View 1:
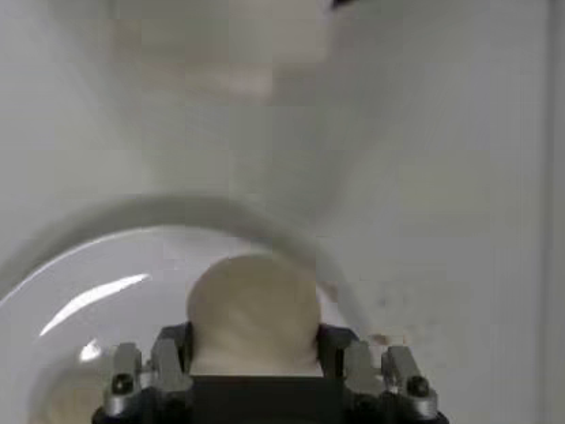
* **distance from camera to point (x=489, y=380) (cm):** 44.6
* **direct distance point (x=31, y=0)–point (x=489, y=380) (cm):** 53.3
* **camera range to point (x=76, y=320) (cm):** 33.3
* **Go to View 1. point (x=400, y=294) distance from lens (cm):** 42.4
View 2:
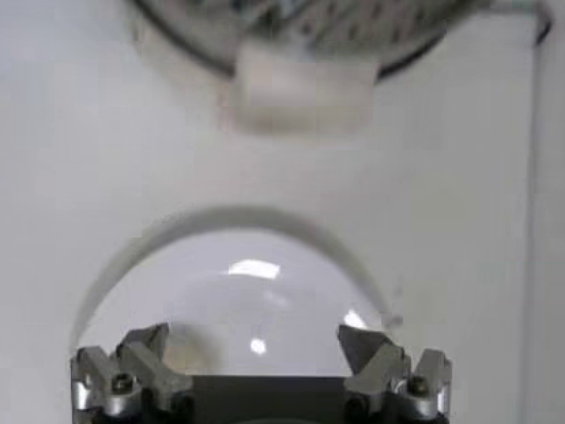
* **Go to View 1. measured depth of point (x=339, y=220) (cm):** 41.0
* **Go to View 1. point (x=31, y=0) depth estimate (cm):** 34.6
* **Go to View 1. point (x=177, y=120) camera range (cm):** 37.4
